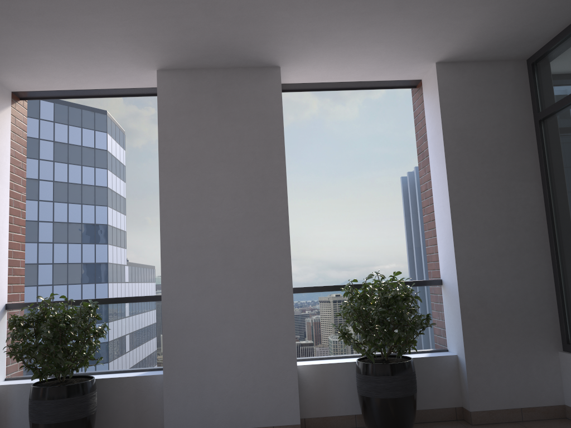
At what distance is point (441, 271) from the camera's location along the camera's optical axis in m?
4.22

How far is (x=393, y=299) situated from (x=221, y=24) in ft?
7.28

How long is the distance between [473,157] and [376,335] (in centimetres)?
167

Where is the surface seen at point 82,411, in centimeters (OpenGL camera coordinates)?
(-138, -134, -337)

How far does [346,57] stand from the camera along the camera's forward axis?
3938 mm

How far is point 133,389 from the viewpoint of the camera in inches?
149

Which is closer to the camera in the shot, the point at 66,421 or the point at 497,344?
the point at 66,421

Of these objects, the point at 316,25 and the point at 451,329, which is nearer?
the point at 316,25

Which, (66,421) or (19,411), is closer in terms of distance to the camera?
(66,421)

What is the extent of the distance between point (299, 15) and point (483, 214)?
2.11 metres

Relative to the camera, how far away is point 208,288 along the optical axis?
149 inches

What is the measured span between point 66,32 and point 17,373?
265 cm

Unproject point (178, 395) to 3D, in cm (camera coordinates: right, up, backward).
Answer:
(-79, -135, -366)

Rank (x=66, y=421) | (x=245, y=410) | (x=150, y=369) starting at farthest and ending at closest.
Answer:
(x=150, y=369)
(x=245, y=410)
(x=66, y=421)

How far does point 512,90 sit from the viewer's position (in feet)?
13.6

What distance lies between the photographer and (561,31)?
3.70 metres

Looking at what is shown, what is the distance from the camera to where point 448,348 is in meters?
4.15

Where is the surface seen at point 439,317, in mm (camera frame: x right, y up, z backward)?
(1302, -882, -4192)

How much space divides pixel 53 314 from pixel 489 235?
130 inches

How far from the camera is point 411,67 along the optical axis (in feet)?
13.8

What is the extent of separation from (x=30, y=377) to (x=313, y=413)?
2259 millimetres

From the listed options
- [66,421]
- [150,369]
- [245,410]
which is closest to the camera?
[66,421]

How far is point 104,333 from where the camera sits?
146 inches
